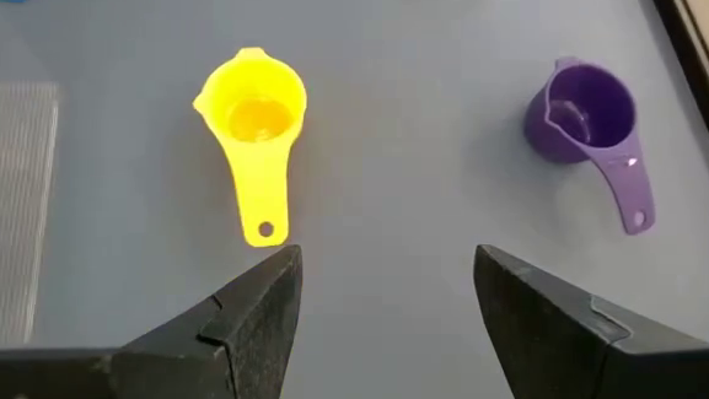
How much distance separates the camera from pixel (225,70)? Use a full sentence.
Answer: In this image, the depth of pixel (225,70) is roughly 28.5 centimeters.
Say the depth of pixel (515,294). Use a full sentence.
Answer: Pixel (515,294) lies at roughly 8.4 centimeters from the camera.
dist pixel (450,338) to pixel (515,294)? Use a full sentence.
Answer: The distance of pixel (450,338) from pixel (515,294) is about 21.2 centimeters.
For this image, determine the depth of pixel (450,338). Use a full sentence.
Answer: Measured from the camera, pixel (450,338) is 27.9 centimeters away.
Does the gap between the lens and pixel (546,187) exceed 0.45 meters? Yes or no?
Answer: No
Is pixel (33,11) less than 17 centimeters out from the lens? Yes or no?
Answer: No
